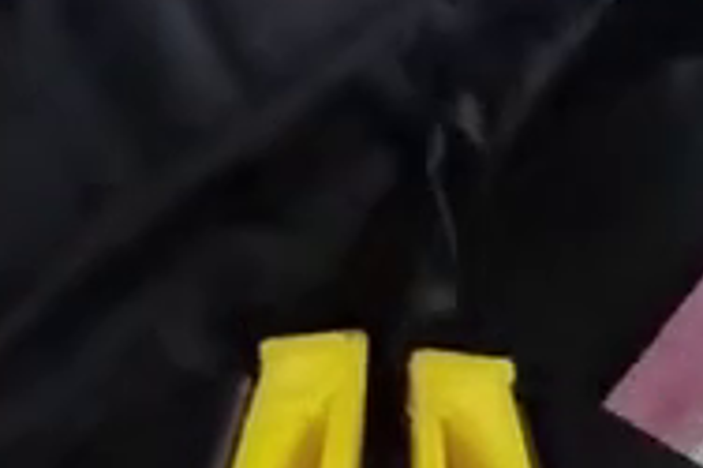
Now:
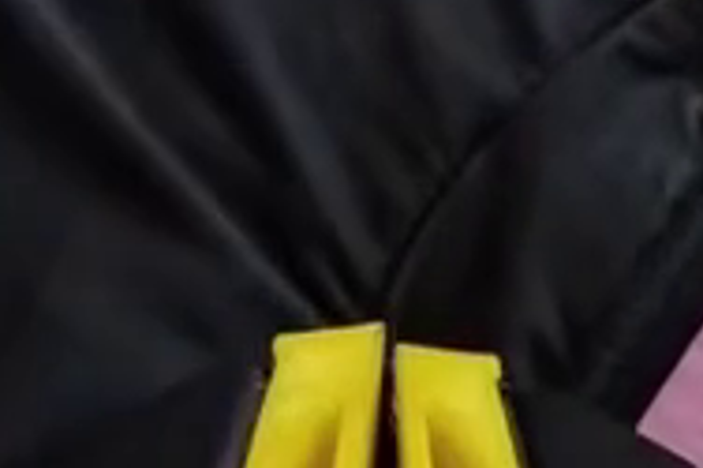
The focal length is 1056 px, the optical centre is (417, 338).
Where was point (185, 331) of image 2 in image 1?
[402, 203]
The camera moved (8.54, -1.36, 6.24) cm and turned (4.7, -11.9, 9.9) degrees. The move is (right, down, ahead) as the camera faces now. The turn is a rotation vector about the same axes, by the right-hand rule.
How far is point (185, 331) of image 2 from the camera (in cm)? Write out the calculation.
Same point in image 1: (402, 203)
Lens distortion: small
Without the rotation = (402, 203) rotated by (-4.7, 11.9, -9.9) degrees = (606, 274)
Parallax in x = 606 - 185 = 421 px
Pixels from centre = 606 - 417 = 189 px
Depth = (focal length * move right - pixels from centre * move ahead) / parallax = (1056 * 8.54 - 189 * 6.24) / 421 = (9018.24 - 1179.36) / 421 = 7838.88 / 421 = 18.6 cm
